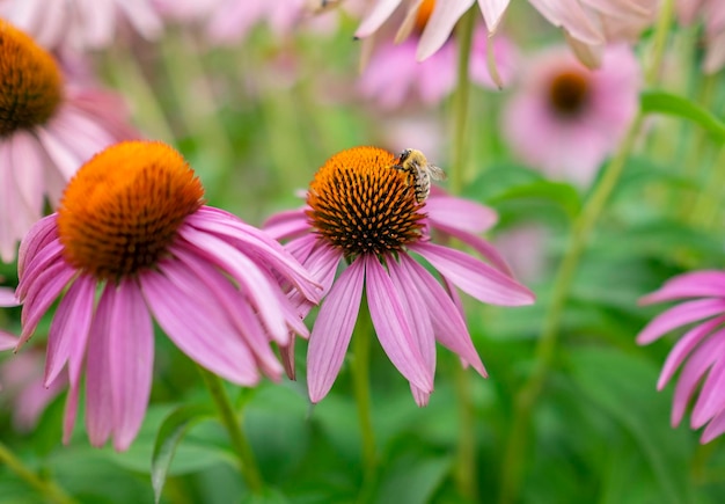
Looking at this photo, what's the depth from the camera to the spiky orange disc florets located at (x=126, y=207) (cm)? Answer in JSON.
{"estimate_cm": 26}
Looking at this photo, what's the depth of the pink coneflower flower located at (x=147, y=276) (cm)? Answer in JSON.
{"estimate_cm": 26}
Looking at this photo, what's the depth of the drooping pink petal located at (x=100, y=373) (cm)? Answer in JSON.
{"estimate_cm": 25}
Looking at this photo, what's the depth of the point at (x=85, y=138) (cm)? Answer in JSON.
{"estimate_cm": 36}
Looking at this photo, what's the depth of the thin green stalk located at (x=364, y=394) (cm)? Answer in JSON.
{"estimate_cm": 31}
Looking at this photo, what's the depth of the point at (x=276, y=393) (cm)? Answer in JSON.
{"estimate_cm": 35}
